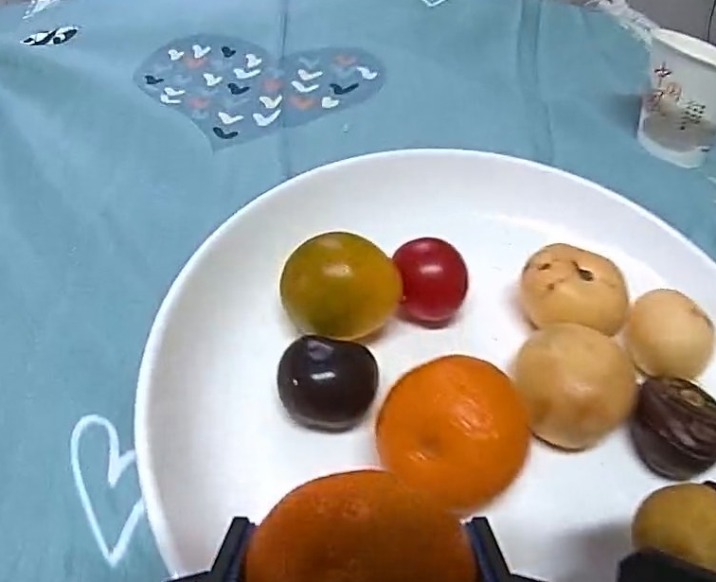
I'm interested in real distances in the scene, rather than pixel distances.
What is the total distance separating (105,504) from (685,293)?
25.2cm

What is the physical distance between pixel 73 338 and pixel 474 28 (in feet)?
1.304

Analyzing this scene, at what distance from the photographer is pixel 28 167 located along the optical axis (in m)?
0.283

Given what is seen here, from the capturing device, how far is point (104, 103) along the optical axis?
32.6 cm

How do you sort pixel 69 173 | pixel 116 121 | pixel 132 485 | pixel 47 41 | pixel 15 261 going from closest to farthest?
pixel 132 485, pixel 15 261, pixel 69 173, pixel 116 121, pixel 47 41

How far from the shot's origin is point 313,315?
195mm

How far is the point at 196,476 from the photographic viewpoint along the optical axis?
0.513ft

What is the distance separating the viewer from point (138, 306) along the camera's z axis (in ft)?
0.732

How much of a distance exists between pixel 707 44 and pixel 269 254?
0.345 meters

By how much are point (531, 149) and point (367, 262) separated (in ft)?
0.593

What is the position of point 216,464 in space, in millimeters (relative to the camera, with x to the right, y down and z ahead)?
(-43, 51, 167)

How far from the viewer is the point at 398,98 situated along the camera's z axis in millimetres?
359

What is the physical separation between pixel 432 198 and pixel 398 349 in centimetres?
7.7

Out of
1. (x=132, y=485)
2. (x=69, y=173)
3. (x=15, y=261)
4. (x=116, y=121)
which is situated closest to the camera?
(x=132, y=485)

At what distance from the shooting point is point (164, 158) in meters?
0.292

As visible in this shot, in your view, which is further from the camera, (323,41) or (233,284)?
(323,41)

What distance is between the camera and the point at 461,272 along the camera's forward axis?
0.217 metres

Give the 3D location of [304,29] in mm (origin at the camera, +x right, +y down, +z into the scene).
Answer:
(-40, -200, 411)

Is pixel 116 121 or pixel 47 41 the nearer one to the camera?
pixel 116 121

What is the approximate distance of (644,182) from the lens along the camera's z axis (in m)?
0.327

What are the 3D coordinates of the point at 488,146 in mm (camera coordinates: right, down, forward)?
(75, -86, 327)

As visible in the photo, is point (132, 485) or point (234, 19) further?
point (234, 19)

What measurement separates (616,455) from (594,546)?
0.038 metres
